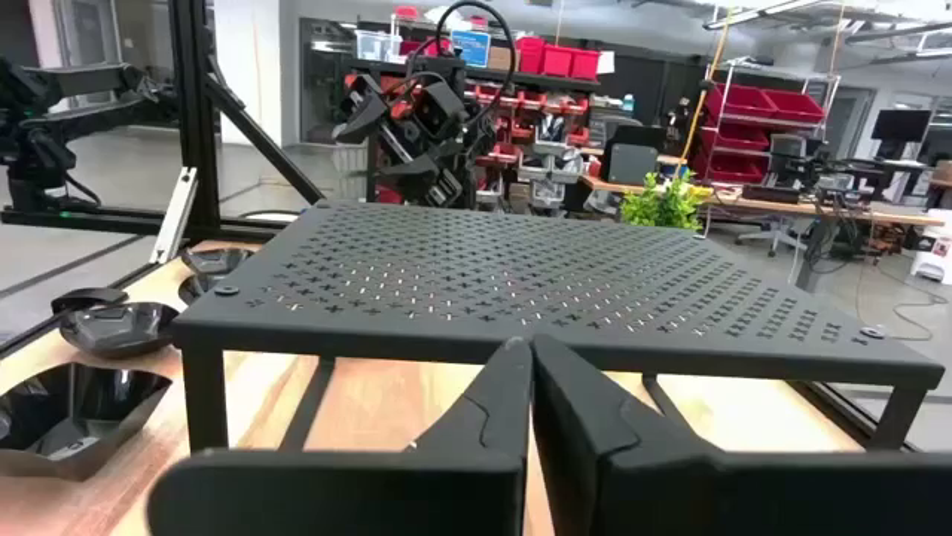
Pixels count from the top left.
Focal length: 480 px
fingertip-to-glossy black wavy-rimmed mini plate seen at x=81, y=407 displacement ... Left 28.8 centimeters / down 15.1 centimeters / forward 18.1 centimeters
